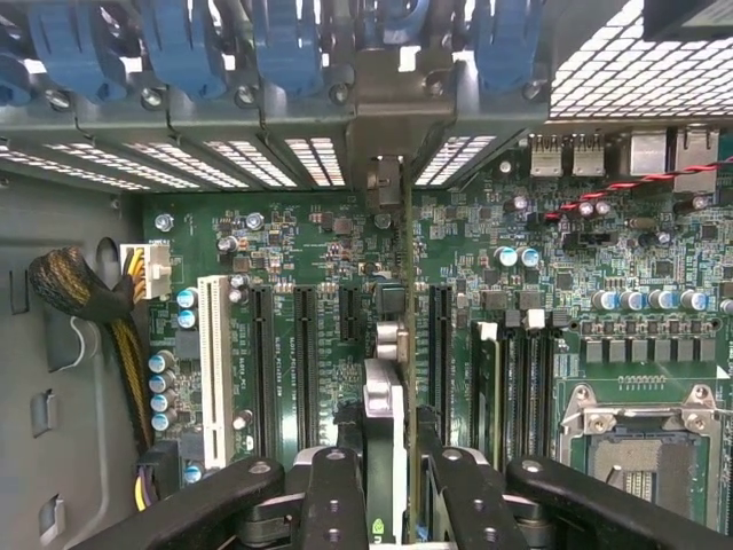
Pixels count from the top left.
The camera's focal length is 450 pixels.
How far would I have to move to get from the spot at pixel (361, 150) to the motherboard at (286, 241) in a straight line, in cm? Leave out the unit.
9.4
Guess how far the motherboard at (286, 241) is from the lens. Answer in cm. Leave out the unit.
20.8
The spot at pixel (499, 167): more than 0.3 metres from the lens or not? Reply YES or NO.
NO
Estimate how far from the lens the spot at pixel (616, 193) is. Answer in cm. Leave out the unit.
20.4
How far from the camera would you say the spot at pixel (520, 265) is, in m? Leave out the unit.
0.207
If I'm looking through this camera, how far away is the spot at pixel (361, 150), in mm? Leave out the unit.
123
